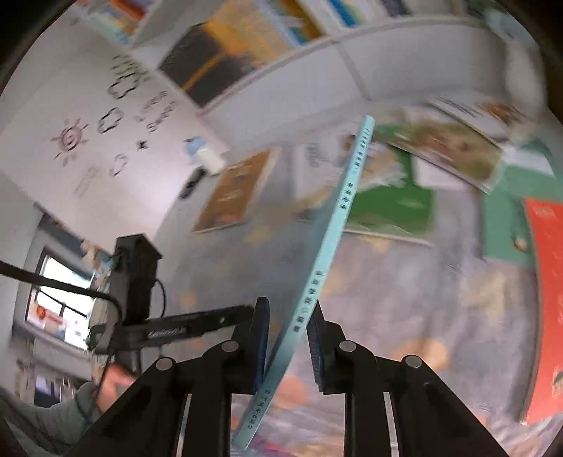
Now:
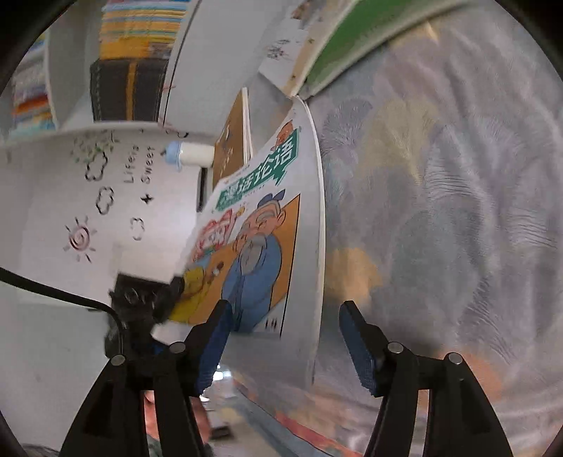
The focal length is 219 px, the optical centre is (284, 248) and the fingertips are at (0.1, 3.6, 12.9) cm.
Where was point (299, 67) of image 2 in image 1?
[313, 198]
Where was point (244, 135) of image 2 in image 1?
[253, 193]
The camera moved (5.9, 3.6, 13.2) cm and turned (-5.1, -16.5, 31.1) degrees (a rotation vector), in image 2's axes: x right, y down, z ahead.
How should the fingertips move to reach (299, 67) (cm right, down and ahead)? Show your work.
Match in image 1: (313, 198)
Lens distortion: too large to triangulate
Estimated depth: about 14.7 cm
Right of the camera: about 1.4 cm
Down from the camera: about -16.5 cm
From the fingertips = (right, down, depth) - fingertips = (1.4, -16.5, 14.7) - (0.1, 3.6, 12.9) = (1.3, -20.1, 1.8) cm
Between the fingers? no
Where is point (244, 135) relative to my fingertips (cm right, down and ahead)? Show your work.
Match in image 1: (253, 193)
Lens distortion: too large to triangulate
Estimated depth: about 27.5 cm
Right of the camera: about -5.5 cm
Down from the camera: about -15.9 cm
From the fingertips = (right, down, depth) - fingertips = (-5.5, -15.9, 27.5) - (0.1, 3.6, 12.9) = (-5.6, -19.5, 14.6) cm
Between the fingers? no
